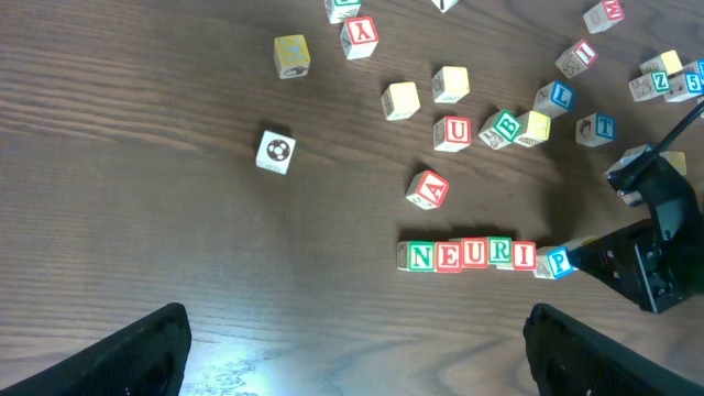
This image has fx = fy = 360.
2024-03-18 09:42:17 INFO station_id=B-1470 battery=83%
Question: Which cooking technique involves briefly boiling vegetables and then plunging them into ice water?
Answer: Blanching

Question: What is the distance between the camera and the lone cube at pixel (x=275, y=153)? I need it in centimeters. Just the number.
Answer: 33.6

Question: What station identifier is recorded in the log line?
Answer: The recorded station identifier is B-1470.

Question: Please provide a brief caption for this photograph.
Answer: Letter blocks being arranged on a wooden table

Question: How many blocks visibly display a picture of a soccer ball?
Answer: One

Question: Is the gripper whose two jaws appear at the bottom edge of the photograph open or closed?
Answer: Open

